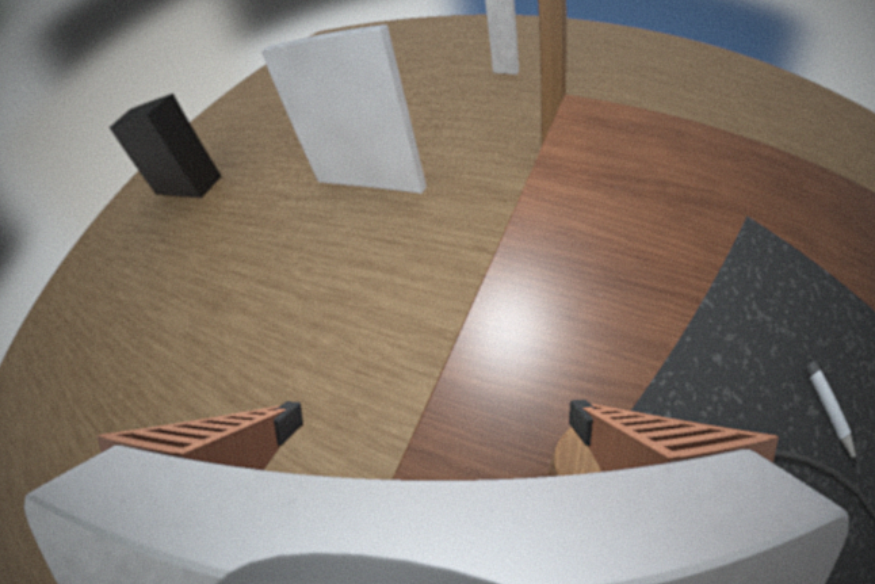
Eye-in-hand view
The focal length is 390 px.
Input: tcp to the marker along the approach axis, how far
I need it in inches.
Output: 3.0 in
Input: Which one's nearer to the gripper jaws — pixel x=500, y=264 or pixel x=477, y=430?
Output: pixel x=477, y=430
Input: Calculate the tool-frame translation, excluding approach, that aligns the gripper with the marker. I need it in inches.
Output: right by 13.4 in, down by 1.8 in
